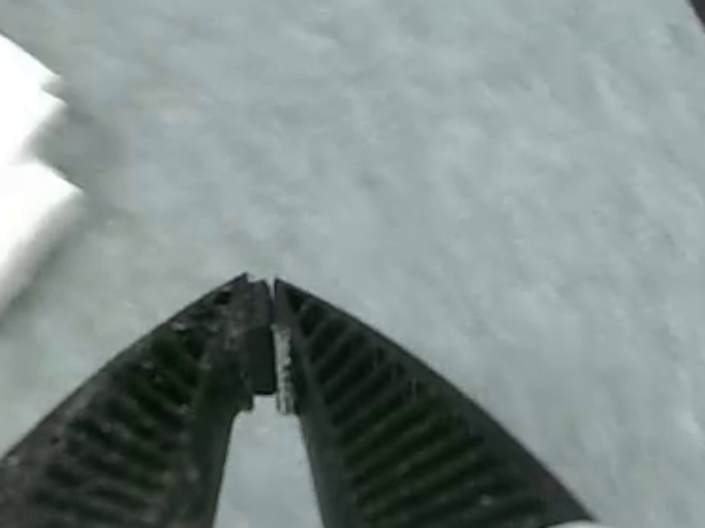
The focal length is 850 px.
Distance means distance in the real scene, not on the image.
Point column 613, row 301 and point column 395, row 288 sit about 9.0 cm from each other.
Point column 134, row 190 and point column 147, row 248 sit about 1.8 cm from each other.
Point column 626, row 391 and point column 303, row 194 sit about 14.3 cm from each other.
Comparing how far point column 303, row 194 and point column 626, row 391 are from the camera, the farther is point column 626, row 391.
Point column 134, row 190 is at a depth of 25.9 cm.
